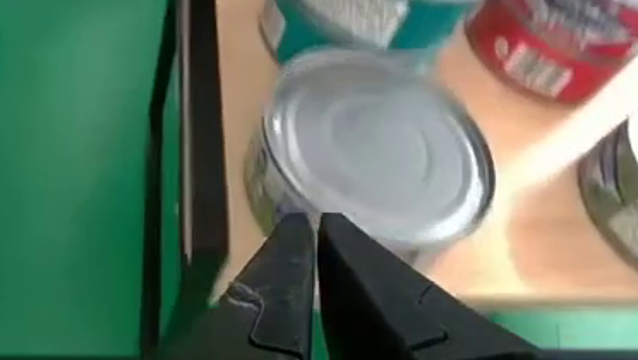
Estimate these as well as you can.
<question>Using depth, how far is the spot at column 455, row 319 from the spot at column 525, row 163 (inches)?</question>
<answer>~8.5 inches.</answer>
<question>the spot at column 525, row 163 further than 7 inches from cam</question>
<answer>Yes.</answer>
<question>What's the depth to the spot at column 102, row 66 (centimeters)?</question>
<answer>~40.4 centimeters.</answer>
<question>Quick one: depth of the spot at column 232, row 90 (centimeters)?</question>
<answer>~23.7 centimeters.</answer>
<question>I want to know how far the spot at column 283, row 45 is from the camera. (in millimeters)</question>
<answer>~244 millimeters.</answer>
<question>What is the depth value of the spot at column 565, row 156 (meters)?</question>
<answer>~0.278 meters.</answer>
